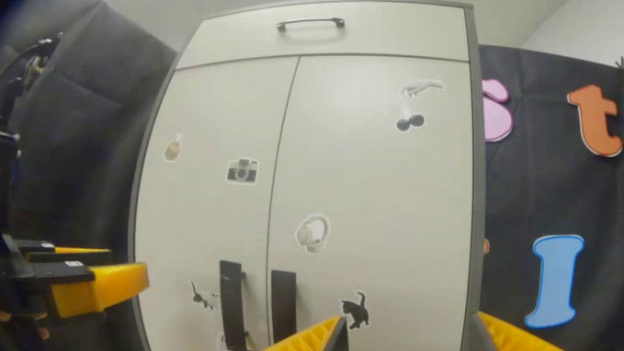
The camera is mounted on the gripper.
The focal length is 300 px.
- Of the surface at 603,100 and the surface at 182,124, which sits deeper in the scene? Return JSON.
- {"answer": "surface at 603,100"}
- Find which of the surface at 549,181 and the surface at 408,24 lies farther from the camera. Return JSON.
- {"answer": "surface at 549,181"}
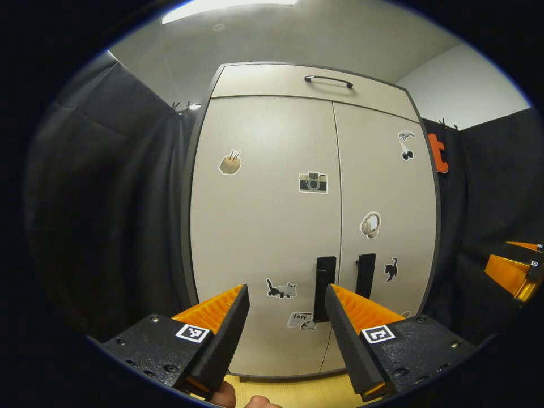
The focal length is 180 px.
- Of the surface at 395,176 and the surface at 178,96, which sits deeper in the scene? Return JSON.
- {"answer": "surface at 178,96"}
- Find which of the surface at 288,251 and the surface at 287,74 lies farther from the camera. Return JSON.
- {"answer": "surface at 287,74"}
